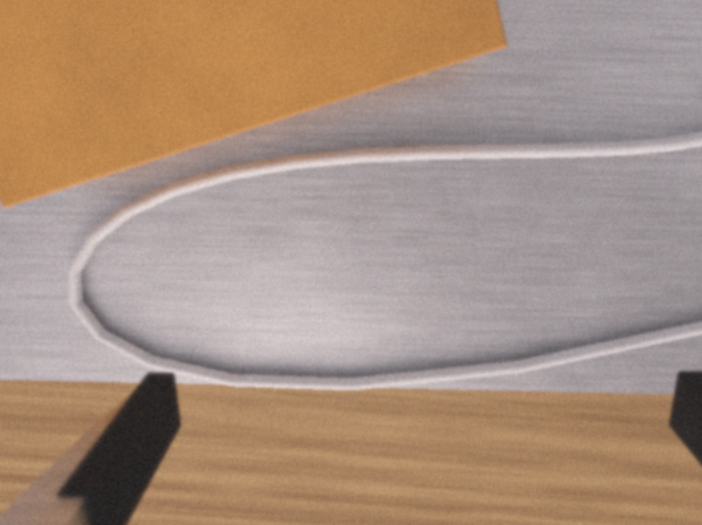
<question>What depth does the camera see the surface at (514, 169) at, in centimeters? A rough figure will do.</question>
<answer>22</answer>
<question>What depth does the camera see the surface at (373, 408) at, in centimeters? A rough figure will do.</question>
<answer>26</answer>
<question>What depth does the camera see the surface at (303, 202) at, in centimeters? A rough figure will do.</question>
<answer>23</answer>
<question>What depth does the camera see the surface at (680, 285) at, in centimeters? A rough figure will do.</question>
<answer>24</answer>
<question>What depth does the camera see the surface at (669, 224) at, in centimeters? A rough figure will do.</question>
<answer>23</answer>
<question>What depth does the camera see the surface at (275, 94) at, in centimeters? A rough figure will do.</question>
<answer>17</answer>
